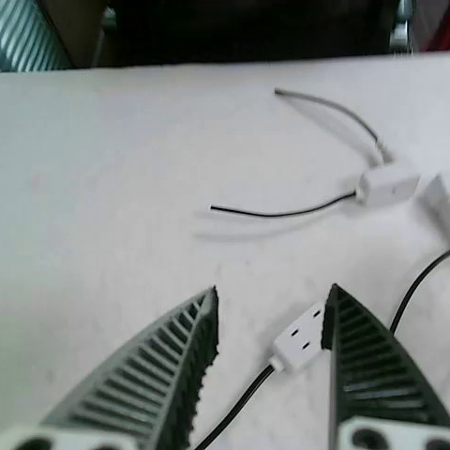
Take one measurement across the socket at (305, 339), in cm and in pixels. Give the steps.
Physical size ≈ 2.6 cm
Edge pixels: (289, 324), (318, 352)
Apparent size = √((318 - 289)² + (352 - 324)²) = 40 px
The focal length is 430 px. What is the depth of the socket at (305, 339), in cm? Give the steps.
Depth = focal length × physical size / apparent size = 430 × 2.6 / 40 = 27.9 cm
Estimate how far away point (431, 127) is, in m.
0.367
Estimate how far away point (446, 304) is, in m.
0.305
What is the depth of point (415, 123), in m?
0.369
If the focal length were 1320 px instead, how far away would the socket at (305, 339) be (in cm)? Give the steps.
Depth = focal length × physical size / apparent size = 1320 × 2.6 / 40 = 85.8 cm
